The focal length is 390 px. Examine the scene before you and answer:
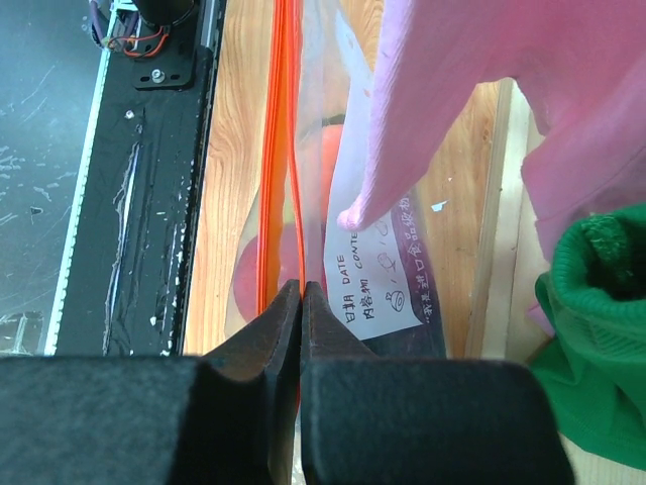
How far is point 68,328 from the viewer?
37.4cm

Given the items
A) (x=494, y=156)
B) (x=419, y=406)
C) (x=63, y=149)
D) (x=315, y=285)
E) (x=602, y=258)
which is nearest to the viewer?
(x=419, y=406)

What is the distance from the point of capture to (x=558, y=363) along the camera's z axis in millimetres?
282

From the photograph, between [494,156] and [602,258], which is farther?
[494,156]

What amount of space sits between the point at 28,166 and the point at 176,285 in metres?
0.227

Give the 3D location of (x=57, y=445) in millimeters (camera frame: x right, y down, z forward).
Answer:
(-20, 15, 29)

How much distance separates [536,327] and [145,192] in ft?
1.241

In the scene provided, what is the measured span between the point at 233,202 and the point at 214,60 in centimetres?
16.7

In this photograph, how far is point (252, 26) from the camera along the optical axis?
42.5 cm

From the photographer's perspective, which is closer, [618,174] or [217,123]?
[618,174]

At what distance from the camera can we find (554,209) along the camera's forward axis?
5.18 inches

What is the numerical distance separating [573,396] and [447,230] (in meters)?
0.154

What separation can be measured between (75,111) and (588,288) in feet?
1.656

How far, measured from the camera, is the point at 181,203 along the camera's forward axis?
390 millimetres

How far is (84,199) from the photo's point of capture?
0.404 meters

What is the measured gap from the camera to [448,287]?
1.094ft

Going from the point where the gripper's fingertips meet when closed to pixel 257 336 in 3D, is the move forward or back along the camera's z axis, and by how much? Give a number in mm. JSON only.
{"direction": "back", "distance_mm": 58}

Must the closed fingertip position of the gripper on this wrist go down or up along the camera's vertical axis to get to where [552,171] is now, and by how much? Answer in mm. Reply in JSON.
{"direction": "up", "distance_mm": 42}

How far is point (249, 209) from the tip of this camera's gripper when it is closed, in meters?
0.241

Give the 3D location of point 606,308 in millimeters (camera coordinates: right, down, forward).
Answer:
(53, 13, 72)

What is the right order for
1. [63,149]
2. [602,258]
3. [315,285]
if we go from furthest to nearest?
[63,149], [315,285], [602,258]

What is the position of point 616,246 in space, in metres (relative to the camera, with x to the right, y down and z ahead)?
(0.064, 0.001, 0.084)

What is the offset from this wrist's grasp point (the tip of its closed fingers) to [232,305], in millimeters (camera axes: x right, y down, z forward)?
(-73, 40, 208)

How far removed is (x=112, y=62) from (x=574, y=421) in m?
0.558

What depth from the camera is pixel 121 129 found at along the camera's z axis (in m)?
0.417

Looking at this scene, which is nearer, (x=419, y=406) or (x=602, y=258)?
(x=419, y=406)

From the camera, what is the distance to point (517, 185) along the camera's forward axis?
29.3 centimetres
